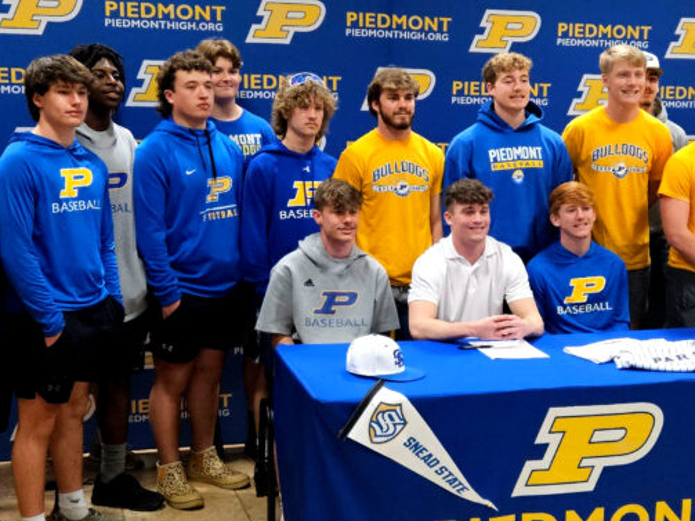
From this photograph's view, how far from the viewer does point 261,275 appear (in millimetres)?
4043

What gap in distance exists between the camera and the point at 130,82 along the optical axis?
431cm

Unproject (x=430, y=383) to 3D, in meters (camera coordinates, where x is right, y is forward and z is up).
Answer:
(0.24, 2.93, -0.35)

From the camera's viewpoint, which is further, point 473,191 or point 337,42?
point 337,42

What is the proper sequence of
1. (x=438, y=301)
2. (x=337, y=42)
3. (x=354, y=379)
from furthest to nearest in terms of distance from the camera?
(x=337, y=42), (x=438, y=301), (x=354, y=379)

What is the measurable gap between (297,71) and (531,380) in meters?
2.04

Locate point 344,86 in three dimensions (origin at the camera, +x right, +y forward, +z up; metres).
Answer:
(-0.01, 4.51, 0.76)

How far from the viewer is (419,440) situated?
2855mm

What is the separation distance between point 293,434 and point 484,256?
3.41 feet

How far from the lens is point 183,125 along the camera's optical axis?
3.87 meters

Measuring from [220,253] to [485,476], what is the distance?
4.78ft

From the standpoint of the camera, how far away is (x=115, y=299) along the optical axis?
137 inches

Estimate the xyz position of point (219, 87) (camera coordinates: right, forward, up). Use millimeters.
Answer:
(-503, 4095, 679)

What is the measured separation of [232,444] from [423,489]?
76.5 inches

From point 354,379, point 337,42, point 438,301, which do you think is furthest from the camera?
point 337,42

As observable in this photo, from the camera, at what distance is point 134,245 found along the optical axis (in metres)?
3.81

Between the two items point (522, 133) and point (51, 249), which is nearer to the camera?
point (51, 249)

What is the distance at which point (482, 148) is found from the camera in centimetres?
389

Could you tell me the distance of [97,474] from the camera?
4.22 meters

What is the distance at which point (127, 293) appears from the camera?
12.3 feet

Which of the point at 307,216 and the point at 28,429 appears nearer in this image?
the point at 28,429

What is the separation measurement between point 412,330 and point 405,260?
473mm

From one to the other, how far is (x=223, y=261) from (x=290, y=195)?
362 mm
